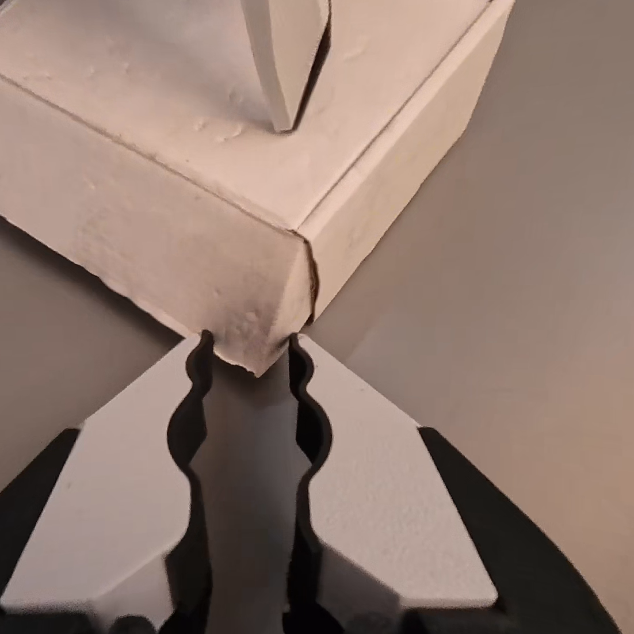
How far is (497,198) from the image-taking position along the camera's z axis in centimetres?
19.7

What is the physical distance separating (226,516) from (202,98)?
5.18 inches

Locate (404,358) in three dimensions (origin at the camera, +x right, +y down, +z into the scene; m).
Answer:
(0.030, 0.016, 0.168)

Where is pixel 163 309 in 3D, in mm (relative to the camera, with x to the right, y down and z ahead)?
(-53, -2, 156)

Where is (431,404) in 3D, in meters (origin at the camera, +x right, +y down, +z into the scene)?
(0.038, 0.031, 0.160)

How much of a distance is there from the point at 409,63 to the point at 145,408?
12.6 cm

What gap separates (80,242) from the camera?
16.2 cm

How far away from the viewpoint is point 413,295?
0.179 metres

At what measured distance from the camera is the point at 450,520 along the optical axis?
0.074 metres

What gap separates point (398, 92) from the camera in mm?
147

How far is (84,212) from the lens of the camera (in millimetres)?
156

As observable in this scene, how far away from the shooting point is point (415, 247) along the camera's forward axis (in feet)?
0.618

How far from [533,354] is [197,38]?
15.2cm

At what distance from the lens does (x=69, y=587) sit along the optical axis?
0.057 metres

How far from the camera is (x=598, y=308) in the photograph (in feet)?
0.575
